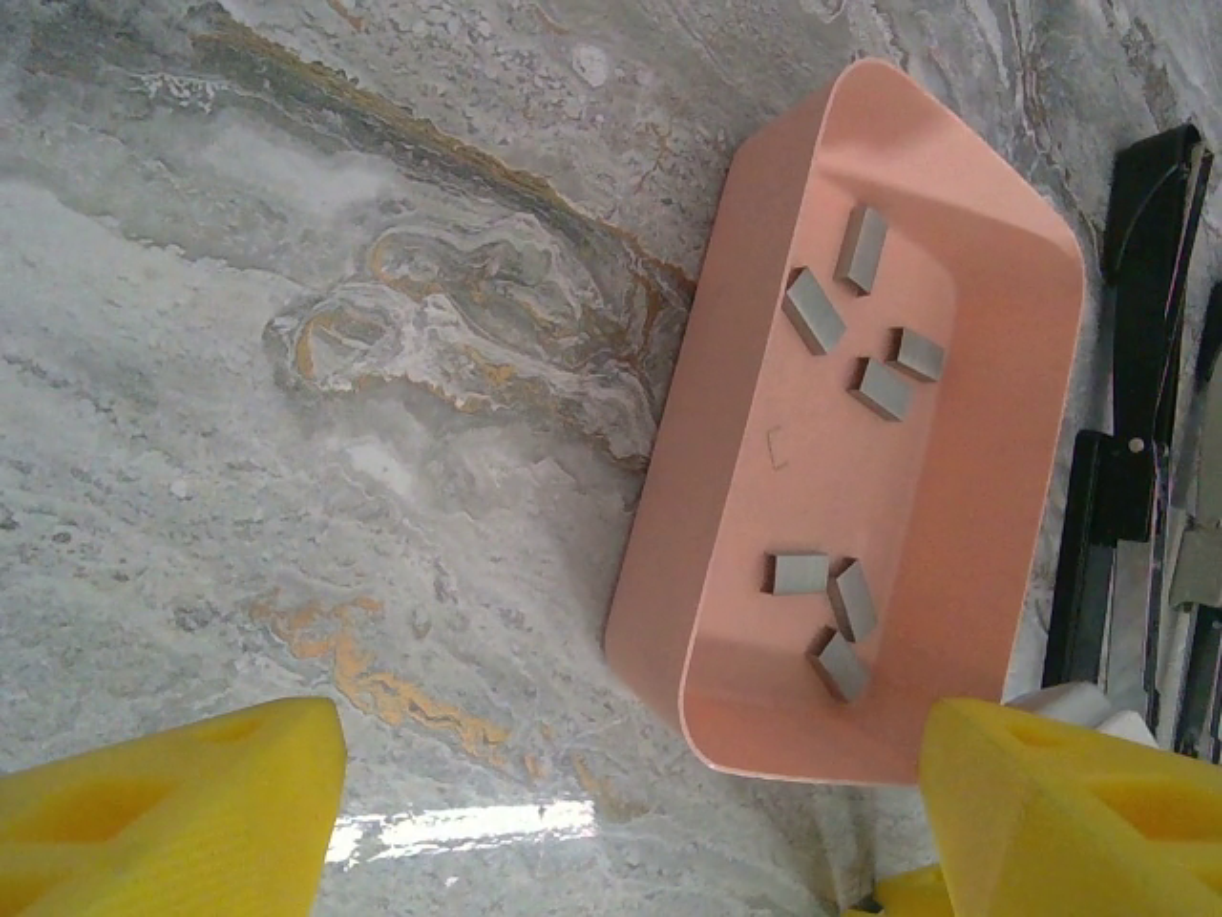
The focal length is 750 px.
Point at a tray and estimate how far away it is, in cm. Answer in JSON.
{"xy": [726, 363], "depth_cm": 18.4}
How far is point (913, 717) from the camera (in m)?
0.248
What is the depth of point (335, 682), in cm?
16.7
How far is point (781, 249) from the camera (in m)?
0.176
